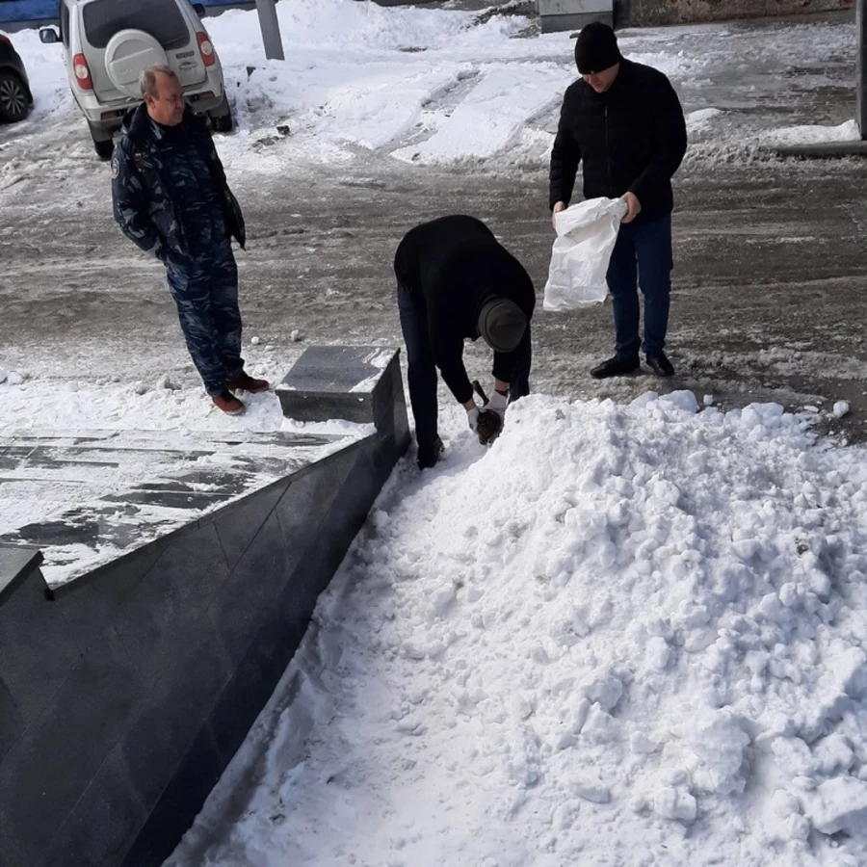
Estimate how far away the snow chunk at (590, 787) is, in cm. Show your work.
Edge pixels: (570, 781), (610, 796)
True size ≈ 14.1 cm
Size in the image = sqrt((610 - 570)^2 + (796 - 781)^2) = 43 px
Focal length ≈ 940 px
Distance from the camera = focal length * true size / size in the image = 940 * 14.1 / 43 = 308.2 cm
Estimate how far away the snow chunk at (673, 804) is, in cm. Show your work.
Edge pixels: (653, 804), (697, 804)
True size ≈ 13.6 cm
Size in the image = 697 - 653 = 44 px
Distance from the camera = focal length * true size / size in the image = 940 * 13.6 / 44 = 290.5 cm
